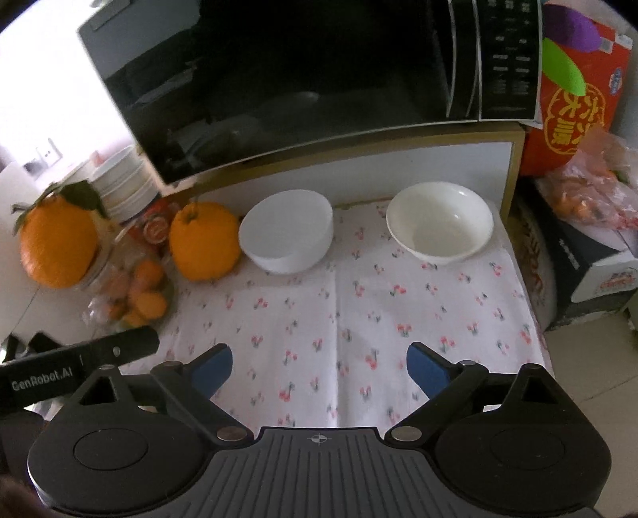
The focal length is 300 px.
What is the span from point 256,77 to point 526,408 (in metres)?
0.30

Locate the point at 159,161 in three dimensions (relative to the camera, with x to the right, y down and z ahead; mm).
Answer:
(-188, -133, 294)

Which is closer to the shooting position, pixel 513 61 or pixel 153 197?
pixel 513 61

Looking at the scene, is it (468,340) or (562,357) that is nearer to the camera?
(468,340)

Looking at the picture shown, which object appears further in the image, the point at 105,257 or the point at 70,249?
the point at 105,257

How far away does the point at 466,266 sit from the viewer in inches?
11.67

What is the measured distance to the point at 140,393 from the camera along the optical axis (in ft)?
0.23

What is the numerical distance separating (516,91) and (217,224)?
0.37 m

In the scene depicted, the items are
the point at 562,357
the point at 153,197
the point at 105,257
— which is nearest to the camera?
the point at 105,257

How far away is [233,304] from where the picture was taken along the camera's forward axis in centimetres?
34.5

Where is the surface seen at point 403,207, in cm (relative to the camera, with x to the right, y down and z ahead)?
(9.5, -7.7, 32.4)

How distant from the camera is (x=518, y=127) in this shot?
0.29 metres

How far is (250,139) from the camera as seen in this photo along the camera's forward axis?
0.28 meters

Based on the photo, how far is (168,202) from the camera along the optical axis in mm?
386

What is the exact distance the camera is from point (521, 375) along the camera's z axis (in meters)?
0.07

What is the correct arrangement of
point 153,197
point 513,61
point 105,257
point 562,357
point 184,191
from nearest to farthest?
point 513,61, point 105,257, point 153,197, point 184,191, point 562,357

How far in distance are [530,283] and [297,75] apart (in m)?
0.62

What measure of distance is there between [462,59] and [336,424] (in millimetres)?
357

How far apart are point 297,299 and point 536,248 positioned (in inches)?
19.75

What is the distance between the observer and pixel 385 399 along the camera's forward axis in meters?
0.24

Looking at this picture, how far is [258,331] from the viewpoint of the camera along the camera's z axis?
0.32 meters

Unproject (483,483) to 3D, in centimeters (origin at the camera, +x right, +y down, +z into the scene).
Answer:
(2.9, 3.7, 3.8)

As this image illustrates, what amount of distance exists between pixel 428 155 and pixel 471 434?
35.9cm
